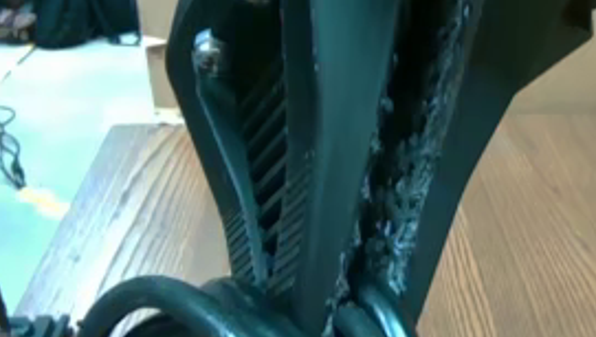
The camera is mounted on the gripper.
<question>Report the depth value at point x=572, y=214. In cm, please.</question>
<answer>about 75.7 cm</answer>
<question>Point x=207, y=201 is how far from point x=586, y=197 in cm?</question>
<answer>about 43.1 cm</answer>
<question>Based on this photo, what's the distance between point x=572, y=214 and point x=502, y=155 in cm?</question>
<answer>about 14.8 cm</answer>
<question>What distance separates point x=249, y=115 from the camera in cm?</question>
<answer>about 12.7 cm</answer>
